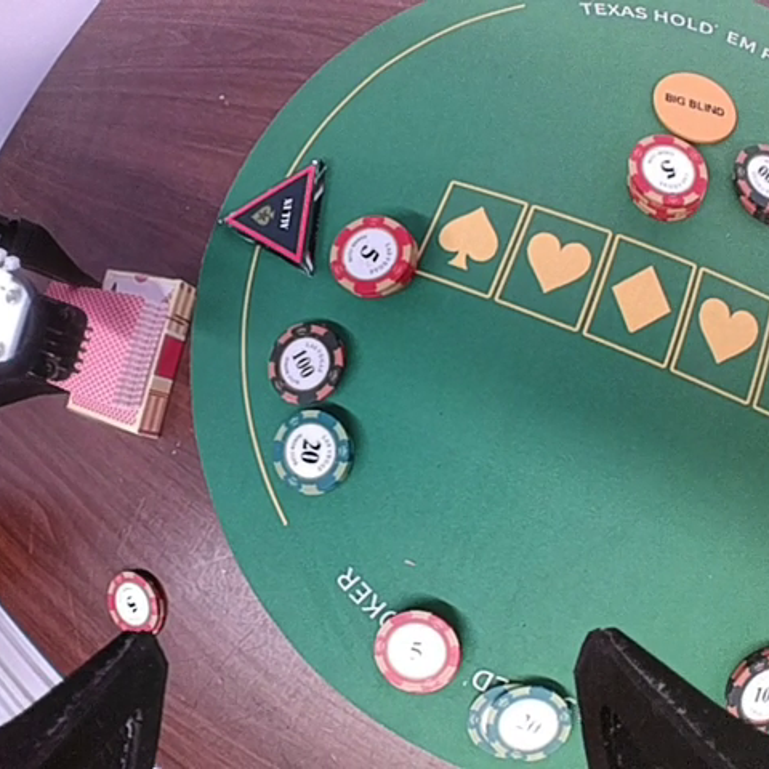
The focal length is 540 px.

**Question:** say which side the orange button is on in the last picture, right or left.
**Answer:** right

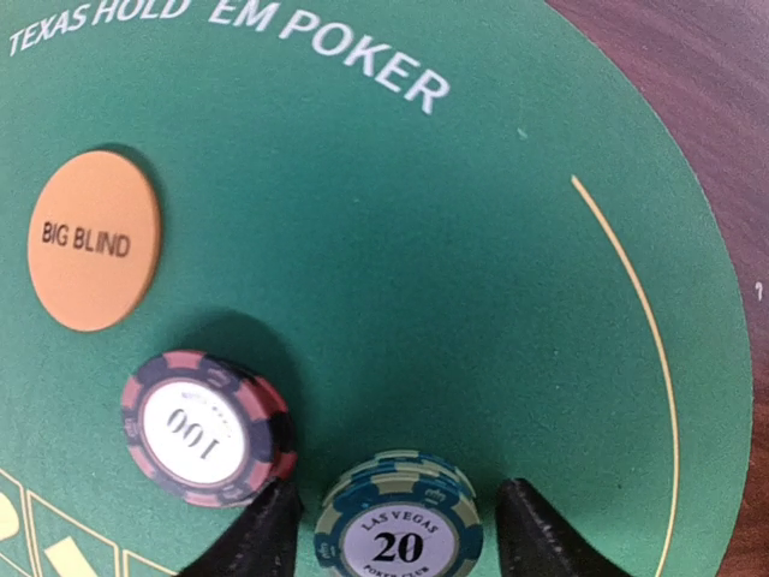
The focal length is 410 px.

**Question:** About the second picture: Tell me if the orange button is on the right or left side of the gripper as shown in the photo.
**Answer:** left

